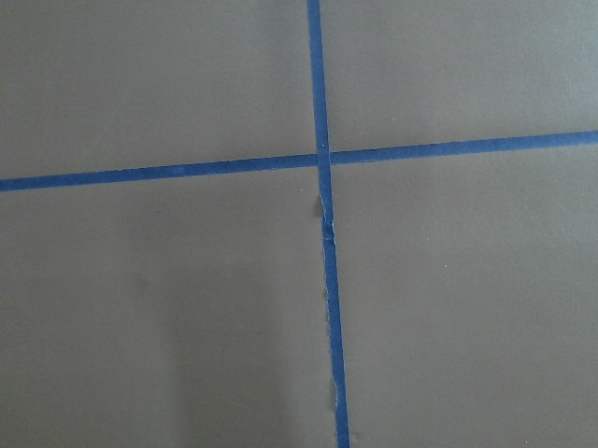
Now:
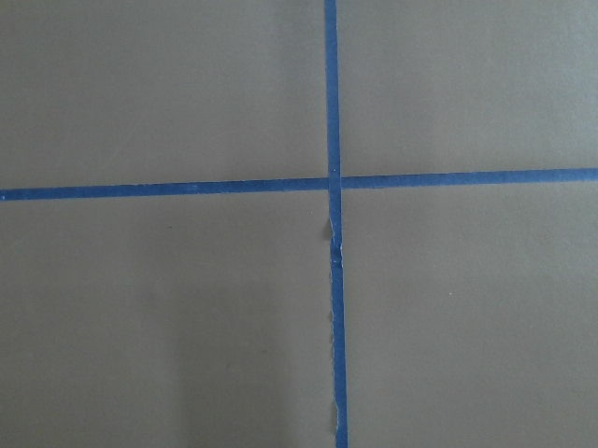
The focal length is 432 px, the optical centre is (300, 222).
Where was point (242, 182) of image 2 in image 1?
[229, 162]
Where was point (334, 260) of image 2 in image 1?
[326, 238]
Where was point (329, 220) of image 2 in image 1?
[319, 197]
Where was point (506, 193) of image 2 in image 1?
[499, 161]
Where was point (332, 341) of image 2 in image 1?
[327, 319]
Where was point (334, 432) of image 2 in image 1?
[334, 409]
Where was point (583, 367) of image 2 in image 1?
[582, 333]
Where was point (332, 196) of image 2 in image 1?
[321, 172]
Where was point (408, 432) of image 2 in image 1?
[408, 406]
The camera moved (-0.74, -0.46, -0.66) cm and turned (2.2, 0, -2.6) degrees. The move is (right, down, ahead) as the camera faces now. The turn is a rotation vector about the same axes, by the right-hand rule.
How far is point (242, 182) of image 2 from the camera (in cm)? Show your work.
In image 1: (229, 162)
Lens distortion: small
Corrected for the turn = (229, 162) rotated by (-2.2, 0, 2.6) degrees = (232, 176)
Parallax in x = 232 - 242 = -10 px
Pixels from centre = 232 - 300 = -68 px
Depth = (focal length * move right - pixels from centre * move ahead) / parallax = (432 * (-0.74) - (-68) * (-0.66)) / (-10) = (-319.68 - 44.88) / (-10) = -364.56 / (-10) = 36.5 cm
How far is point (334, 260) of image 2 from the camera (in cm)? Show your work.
In image 1: (326, 238)
Lens distortion: small
Corrected for the turn = (326, 238) rotated by (-2.2, 0, 2.6) degrees = (325, 256)
Parallax in x = 325 - 334 = -9 px, too small to triangulate
Depth ≈ 36.1 cm
